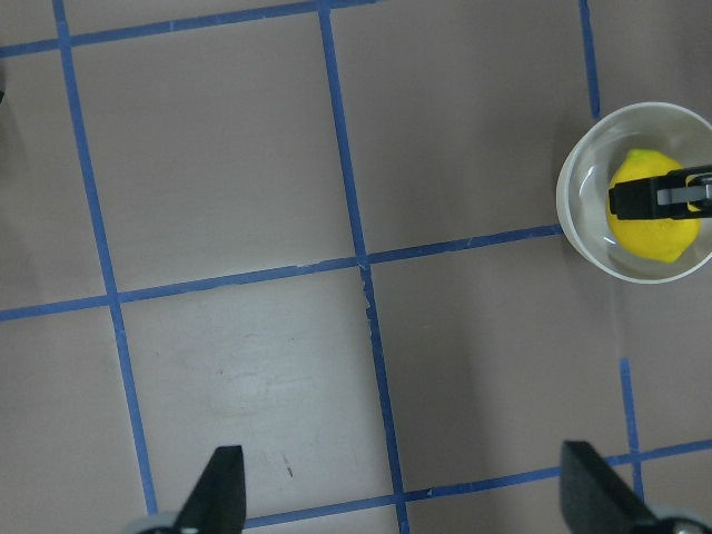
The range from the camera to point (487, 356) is 50 cm.
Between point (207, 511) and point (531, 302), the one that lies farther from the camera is point (531, 302).
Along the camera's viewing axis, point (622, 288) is 50 cm out.
